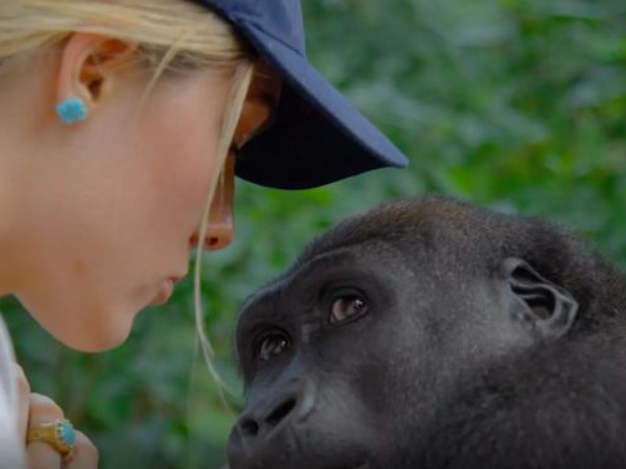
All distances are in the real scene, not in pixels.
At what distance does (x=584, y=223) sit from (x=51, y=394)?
5.71ft

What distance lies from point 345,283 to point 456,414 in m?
0.38

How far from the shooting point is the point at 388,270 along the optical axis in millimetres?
2882

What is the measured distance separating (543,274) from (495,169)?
8.33 feet

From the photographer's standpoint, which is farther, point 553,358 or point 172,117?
point 553,358

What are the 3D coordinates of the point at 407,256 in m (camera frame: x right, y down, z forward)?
(0.18, 0.04, 2.94)

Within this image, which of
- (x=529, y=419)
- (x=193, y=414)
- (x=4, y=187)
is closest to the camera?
(x=4, y=187)

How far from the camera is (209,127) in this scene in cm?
228

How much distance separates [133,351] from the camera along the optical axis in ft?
15.0

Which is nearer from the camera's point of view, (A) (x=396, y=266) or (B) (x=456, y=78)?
(A) (x=396, y=266)

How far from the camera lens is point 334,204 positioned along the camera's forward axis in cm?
437

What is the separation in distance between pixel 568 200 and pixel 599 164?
1.48 ft

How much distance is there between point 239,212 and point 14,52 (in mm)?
2309

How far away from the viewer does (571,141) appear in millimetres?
5584

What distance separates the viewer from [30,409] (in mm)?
2344

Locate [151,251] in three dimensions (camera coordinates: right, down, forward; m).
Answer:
(-0.25, 0.03, 2.30)

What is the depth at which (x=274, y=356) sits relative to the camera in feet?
9.53

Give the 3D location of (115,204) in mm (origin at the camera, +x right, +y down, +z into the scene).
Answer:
(-288, -44, 2198)

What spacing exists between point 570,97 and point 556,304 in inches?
95.9

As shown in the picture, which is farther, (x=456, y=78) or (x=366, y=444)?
(x=456, y=78)

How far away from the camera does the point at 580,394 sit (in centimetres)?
255

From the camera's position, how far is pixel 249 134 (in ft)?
8.46

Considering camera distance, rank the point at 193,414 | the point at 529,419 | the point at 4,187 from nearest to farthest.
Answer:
the point at 4,187, the point at 529,419, the point at 193,414
